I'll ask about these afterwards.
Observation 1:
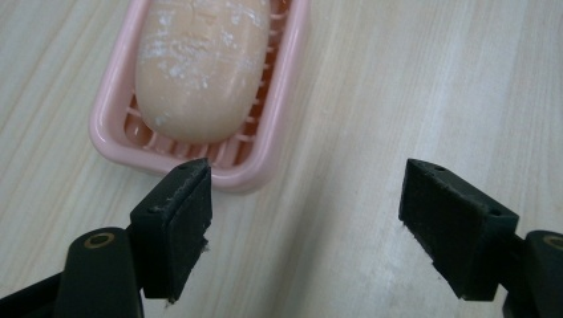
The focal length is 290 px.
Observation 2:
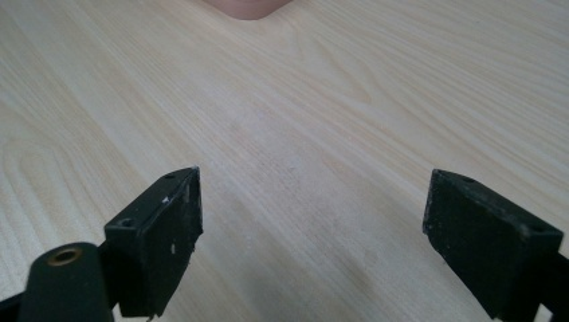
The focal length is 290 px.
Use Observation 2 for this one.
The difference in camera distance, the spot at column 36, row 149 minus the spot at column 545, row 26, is -92 mm.
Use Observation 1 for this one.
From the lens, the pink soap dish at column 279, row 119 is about 131 mm away.
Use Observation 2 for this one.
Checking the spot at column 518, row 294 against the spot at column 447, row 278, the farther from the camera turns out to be the spot at column 447, row 278.
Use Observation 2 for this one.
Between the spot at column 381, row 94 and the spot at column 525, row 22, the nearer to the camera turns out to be the spot at column 381, row 94.
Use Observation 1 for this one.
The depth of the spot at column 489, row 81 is 162 mm.
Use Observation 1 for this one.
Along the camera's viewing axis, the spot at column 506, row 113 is 159 mm out.
